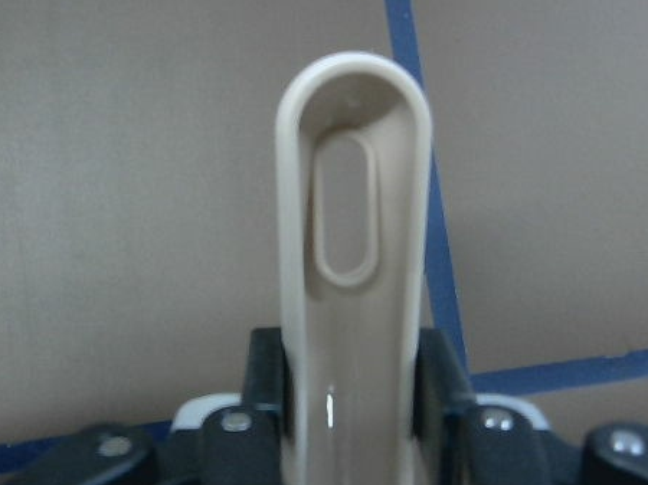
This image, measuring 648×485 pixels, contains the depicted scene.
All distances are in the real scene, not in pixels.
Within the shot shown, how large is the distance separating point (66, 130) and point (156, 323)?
0.260 feet

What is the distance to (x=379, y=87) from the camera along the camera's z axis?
0.463 ft

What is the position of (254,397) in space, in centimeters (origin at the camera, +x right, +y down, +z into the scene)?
(-1.2, 2.8, 12.0)

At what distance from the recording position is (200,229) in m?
0.240

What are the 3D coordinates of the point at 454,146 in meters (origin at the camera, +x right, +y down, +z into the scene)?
(0.049, -0.036, 0.250)

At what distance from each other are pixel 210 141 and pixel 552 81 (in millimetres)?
132

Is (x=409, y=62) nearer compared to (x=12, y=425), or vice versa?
(x=12, y=425)

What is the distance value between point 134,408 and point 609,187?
0.190 meters

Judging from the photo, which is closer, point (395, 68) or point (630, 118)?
point (395, 68)

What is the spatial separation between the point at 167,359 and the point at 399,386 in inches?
4.26

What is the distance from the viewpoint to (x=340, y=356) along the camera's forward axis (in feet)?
0.538

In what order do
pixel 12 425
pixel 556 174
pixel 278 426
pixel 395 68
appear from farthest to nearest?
pixel 556 174 → pixel 12 425 → pixel 395 68 → pixel 278 426

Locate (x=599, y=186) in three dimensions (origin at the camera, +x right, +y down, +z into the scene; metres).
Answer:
(0.103, -0.021, 0.252)

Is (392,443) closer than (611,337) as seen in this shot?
Yes

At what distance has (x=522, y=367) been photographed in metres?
0.241

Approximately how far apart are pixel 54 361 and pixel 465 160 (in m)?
0.165

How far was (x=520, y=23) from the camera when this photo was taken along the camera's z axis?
0.259 m

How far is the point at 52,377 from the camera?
229mm

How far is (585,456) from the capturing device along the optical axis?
0.350ft

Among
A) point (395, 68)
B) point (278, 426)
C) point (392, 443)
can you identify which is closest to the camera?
point (278, 426)

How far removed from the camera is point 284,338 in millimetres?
145

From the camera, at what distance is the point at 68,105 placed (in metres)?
0.243

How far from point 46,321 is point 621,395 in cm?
20.4
